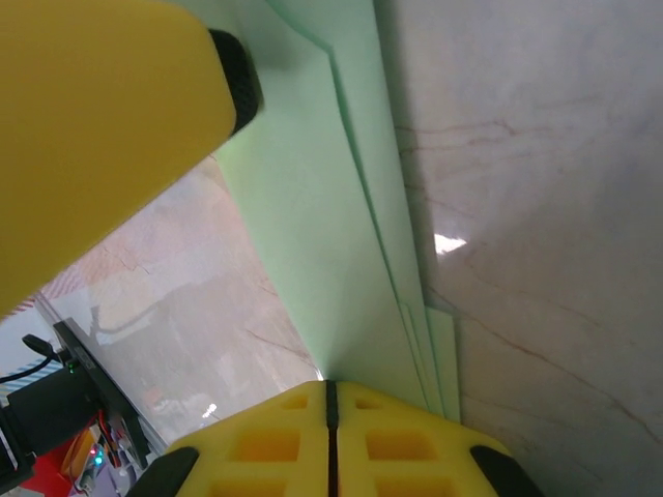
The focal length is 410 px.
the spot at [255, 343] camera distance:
0.12 m
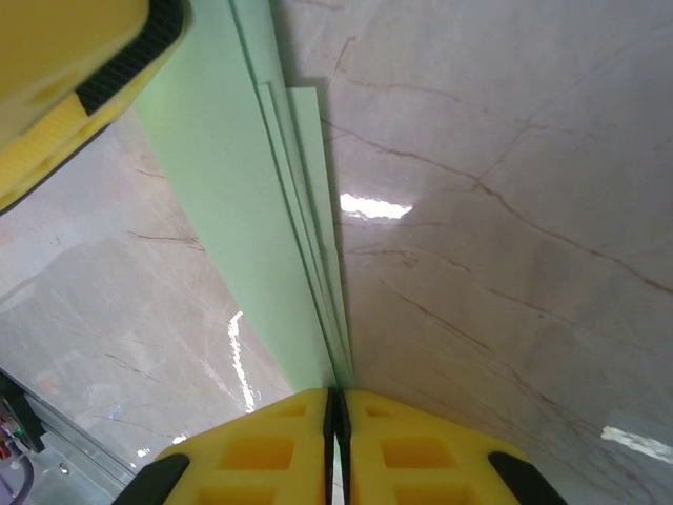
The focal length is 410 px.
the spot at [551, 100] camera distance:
0.05 m
